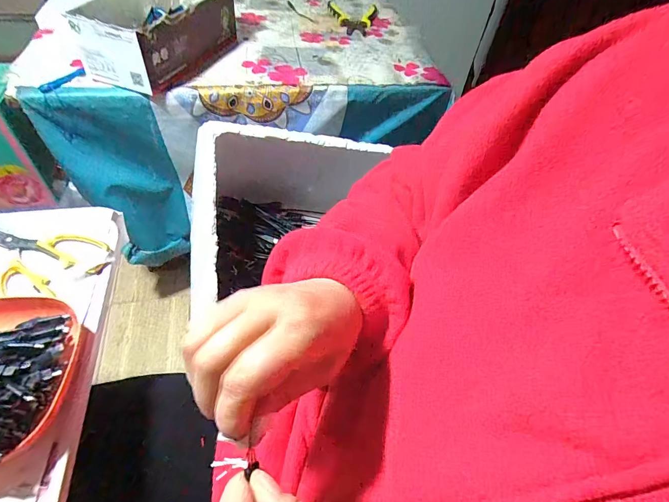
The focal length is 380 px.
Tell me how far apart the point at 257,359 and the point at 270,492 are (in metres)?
0.06

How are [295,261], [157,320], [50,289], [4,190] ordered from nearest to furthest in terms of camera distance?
[295,261], [50,289], [4,190], [157,320]

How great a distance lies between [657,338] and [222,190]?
63.5 cm

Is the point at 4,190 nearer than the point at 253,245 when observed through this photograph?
No

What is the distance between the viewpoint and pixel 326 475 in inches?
11.02

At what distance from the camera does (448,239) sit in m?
0.27

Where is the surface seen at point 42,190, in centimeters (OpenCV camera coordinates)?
(-60.6, -12.7, 78.2)

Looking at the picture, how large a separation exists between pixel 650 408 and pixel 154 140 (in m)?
0.71

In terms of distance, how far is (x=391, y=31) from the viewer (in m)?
0.80

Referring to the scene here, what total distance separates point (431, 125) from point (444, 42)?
1.839 ft

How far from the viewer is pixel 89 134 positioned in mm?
616

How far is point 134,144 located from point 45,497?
0.54m

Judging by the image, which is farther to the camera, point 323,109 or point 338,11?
point 338,11

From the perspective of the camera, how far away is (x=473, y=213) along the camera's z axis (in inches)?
10.15

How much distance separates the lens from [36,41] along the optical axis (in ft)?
2.07

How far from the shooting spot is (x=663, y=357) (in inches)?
6.29

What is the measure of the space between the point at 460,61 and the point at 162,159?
106.0 cm

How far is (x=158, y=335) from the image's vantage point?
0.89m

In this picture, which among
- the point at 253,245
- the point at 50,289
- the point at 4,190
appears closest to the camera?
the point at 50,289

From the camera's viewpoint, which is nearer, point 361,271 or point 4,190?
point 361,271

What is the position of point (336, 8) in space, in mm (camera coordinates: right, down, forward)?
(3, -530, 816)

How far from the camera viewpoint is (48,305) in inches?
13.60

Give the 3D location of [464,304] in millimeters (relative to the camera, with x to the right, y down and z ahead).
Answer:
(85, 35, 249)
